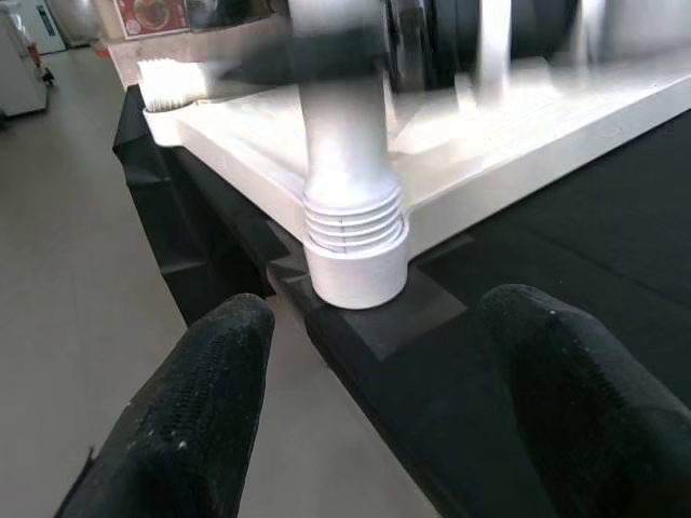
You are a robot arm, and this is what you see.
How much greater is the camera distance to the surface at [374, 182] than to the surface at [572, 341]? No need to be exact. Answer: Roughly 12 centimetres farther from the camera.
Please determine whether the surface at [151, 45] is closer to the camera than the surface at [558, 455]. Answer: No
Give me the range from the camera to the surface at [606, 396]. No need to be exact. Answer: About 6 centimetres from the camera.
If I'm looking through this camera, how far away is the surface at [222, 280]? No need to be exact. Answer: 85 centimetres from the camera.
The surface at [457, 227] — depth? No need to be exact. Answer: It's roughly 27 centimetres from the lens.
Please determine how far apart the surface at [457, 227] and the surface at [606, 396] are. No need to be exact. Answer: My estimate is 22 centimetres.
